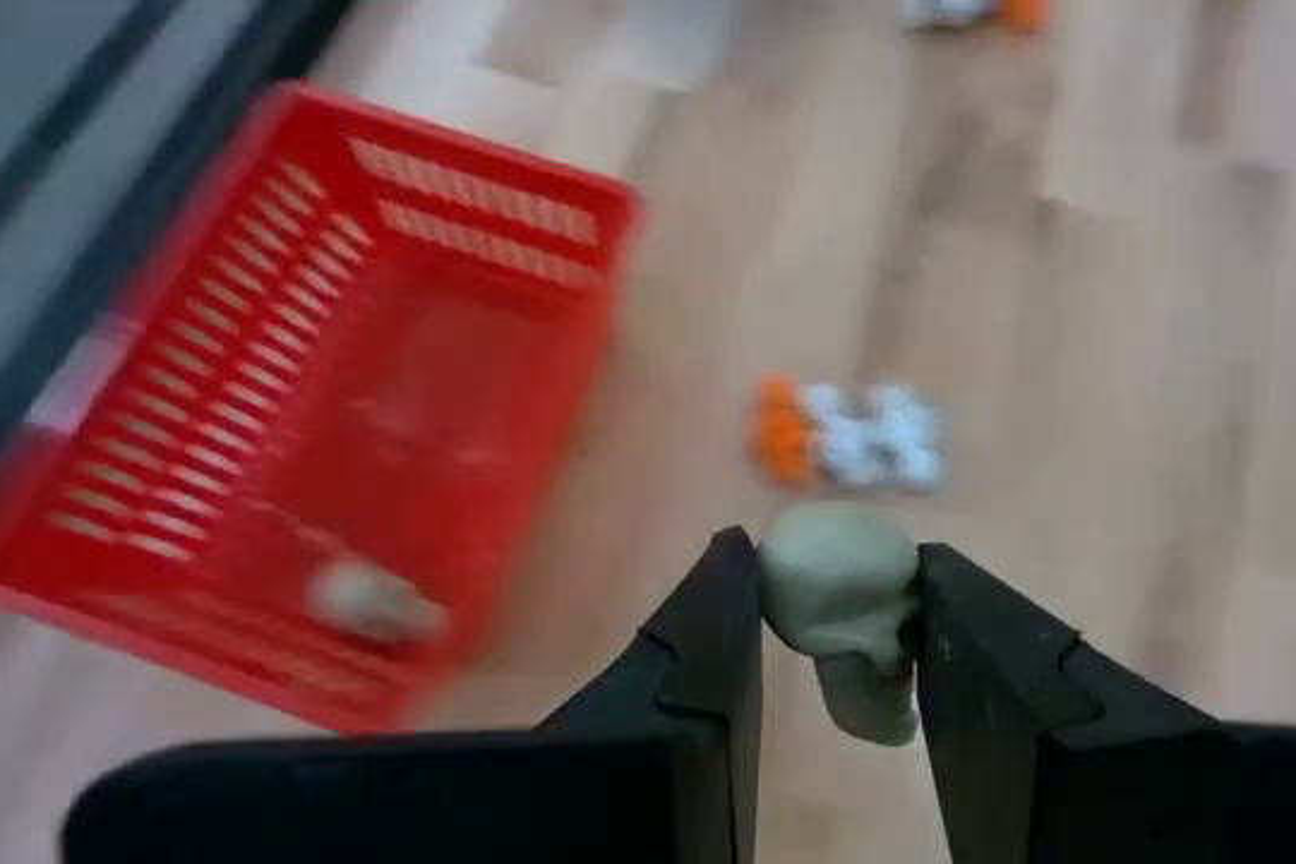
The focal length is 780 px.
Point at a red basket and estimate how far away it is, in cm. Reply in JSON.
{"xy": [325, 421], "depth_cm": 24.7}
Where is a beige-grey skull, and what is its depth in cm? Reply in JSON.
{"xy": [838, 553], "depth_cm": 9.8}
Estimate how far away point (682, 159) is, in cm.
28.5
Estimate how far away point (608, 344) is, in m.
0.260
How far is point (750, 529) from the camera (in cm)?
24.4
